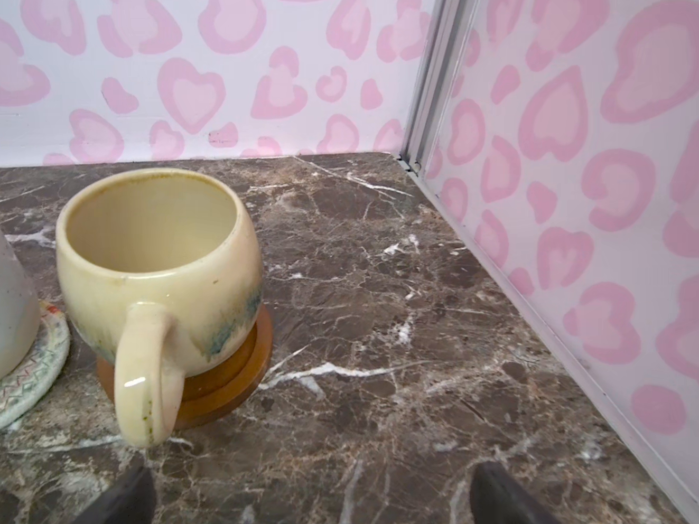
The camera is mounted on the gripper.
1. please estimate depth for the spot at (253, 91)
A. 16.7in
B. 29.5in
A
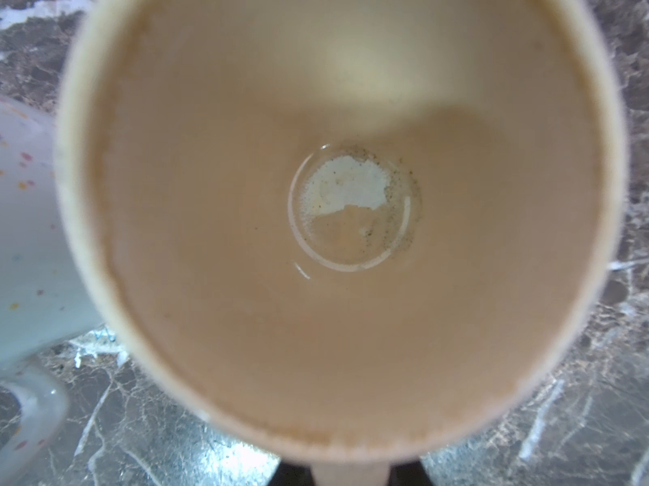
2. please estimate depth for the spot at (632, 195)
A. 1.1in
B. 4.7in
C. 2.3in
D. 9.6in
B
